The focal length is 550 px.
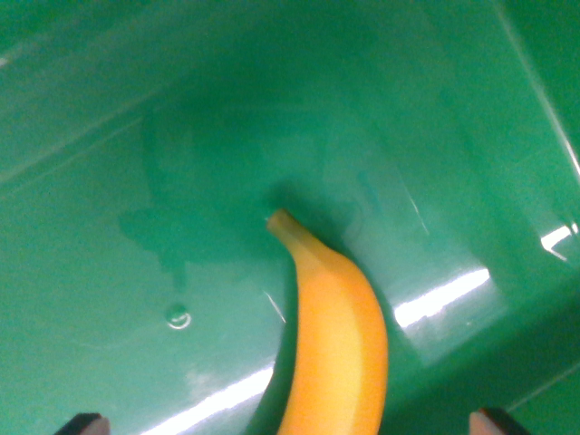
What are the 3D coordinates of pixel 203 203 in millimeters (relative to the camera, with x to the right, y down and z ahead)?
(-36, -8, 217)

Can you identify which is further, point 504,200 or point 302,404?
point 504,200

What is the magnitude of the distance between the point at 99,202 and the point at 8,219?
0.033 metres

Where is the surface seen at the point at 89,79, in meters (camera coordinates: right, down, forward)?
(-0.075, -0.053, 0.204)

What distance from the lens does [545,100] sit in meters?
0.225

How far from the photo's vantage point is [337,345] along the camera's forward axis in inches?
7.77

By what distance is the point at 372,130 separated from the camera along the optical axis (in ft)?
0.723

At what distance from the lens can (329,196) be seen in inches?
8.77

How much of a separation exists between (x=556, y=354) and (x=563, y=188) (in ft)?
0.243

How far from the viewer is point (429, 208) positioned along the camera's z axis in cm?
22.9

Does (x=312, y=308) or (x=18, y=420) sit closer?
(x=312, y=308)

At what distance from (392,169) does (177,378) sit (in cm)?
12.3

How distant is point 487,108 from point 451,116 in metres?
0.015

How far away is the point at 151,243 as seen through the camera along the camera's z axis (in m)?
0.217

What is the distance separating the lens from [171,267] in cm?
22.0

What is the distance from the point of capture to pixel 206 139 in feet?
0.699

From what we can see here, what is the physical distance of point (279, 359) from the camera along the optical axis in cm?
23.2

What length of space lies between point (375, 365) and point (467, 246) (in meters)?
0.069

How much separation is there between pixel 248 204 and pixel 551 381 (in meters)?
0.157

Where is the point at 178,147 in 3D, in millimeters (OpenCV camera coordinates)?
(-44, -29, 212)
